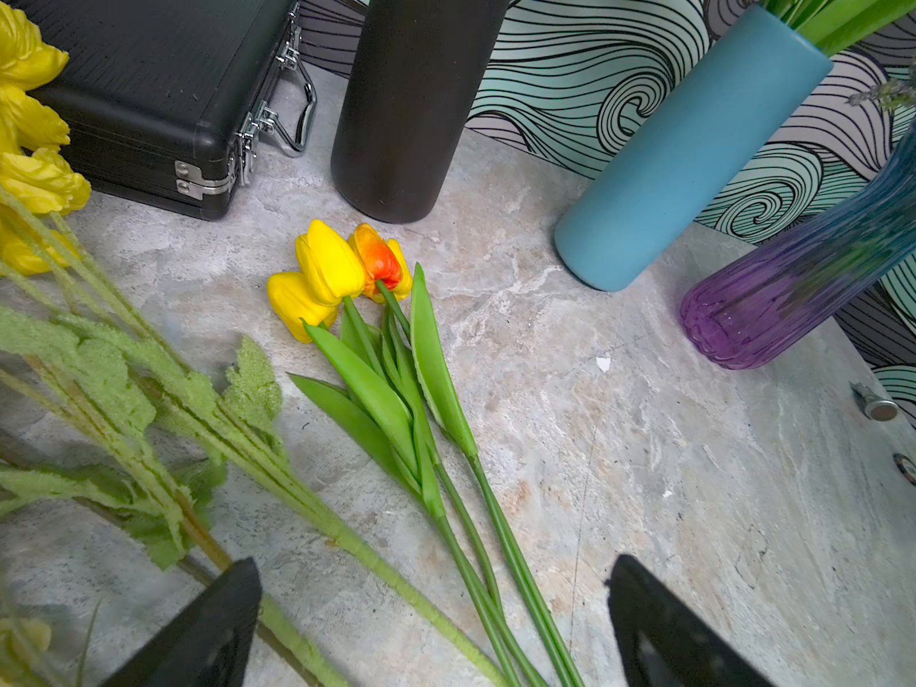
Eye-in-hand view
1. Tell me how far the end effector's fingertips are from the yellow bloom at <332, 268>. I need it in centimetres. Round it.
17 cm
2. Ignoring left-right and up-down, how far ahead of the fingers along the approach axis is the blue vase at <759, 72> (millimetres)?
258 mm
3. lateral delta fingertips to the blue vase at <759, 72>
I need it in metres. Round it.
Right by 0.23 m
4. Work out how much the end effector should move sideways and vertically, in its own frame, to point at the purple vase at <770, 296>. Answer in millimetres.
Right by 332 mm; down by 38 mm
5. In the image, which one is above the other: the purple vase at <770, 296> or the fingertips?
The purple vase at <770, 296>
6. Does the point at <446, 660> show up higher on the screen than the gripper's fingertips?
No
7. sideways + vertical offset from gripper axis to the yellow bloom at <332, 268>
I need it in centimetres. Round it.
Left by 6 cm; up by 3 cm
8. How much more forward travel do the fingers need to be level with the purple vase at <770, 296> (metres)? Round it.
0.30 m
